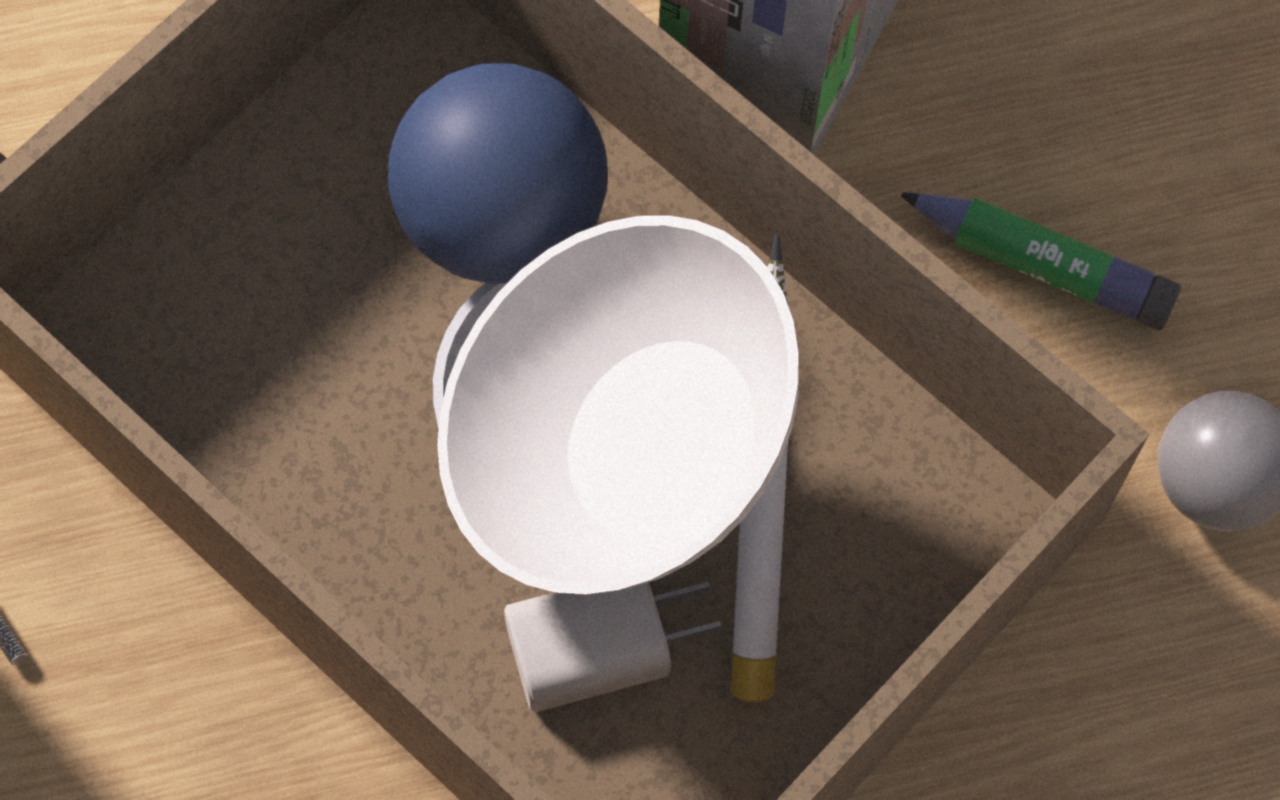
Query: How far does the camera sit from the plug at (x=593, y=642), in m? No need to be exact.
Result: The camera depth at the plug at (x=593, y=642) is 0.83 m.
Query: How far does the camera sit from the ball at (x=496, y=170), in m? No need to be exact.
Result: Seen from the camera, the ball at (x=496, y=170) lies at a depth of 0.82 m.
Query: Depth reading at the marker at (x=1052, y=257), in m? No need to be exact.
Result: The distance between the camera and the marker at (x=1052, y=257) comes out to 0.89 m.
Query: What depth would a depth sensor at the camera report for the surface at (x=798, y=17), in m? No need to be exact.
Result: Relative to the camera, the surface at (x=798, y=17) sits at a depth of 0.83 m.
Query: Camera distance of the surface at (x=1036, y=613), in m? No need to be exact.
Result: Seen from the camera, the surface at (x=1036, y=613) lies at a depth of 0.86 m.
